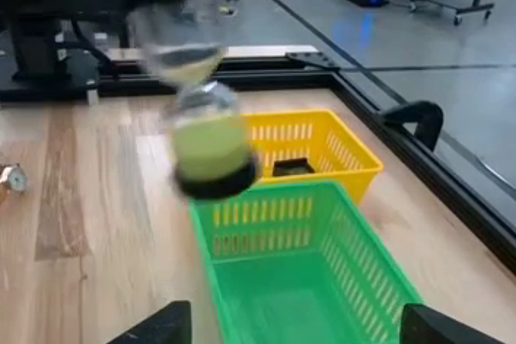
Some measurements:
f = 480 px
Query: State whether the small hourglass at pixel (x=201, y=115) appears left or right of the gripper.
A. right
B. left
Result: B
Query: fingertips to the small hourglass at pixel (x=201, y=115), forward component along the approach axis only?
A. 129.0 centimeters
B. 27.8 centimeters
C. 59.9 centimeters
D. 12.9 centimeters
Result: D
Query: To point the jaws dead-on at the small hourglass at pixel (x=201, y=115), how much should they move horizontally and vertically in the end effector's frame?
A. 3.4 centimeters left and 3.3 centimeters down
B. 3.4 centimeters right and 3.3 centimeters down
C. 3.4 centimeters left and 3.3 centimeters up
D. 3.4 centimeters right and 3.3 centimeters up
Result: C
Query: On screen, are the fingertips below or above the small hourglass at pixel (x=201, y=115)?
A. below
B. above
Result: A
